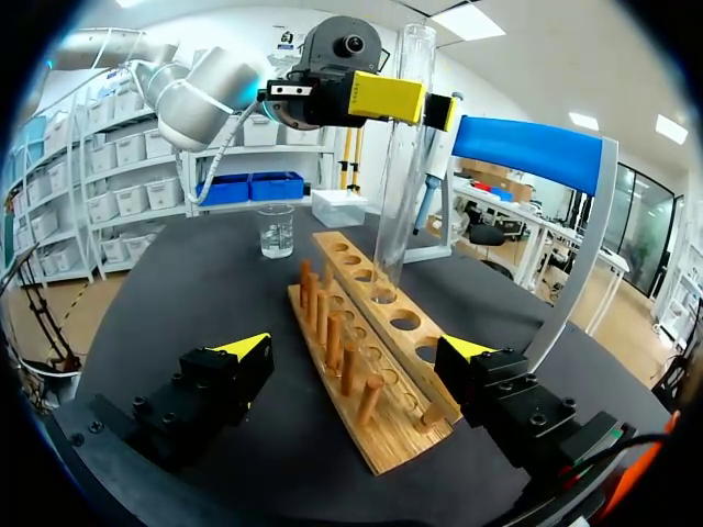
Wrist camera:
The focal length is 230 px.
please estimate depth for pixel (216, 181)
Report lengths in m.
About 1.723 meters.

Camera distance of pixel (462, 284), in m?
Its depth is about 0.358 meters.

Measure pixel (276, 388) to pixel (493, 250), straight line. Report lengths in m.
It comes to 3.145 meters.

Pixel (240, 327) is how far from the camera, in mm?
I'd estimate 232 millimeters.

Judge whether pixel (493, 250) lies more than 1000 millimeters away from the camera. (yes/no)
yes

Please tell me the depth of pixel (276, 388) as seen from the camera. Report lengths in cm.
About 17.3 centimeters.

